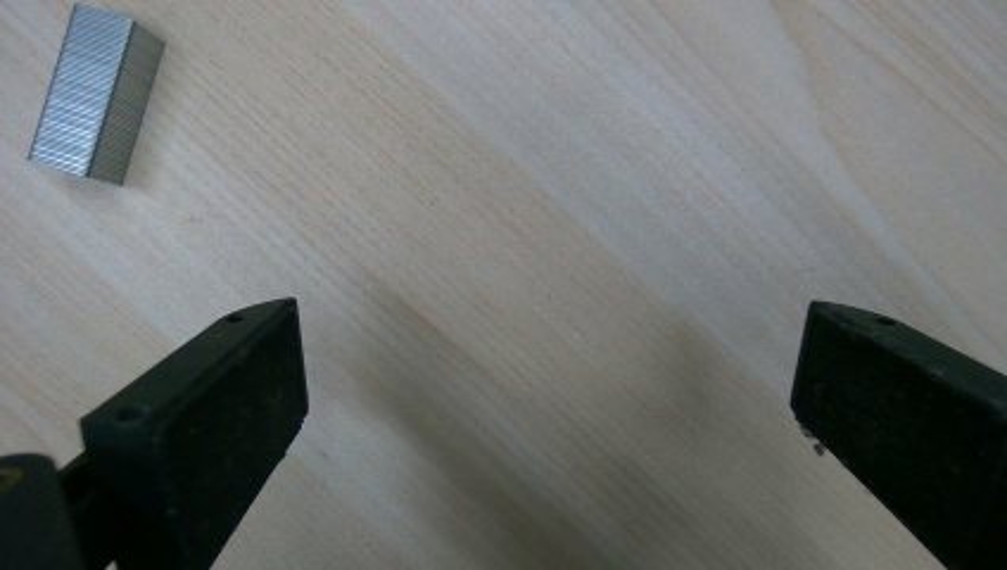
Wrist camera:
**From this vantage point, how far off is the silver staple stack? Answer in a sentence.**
From the look of it, the silver staple stack is 10.5 centimetres from the camera.

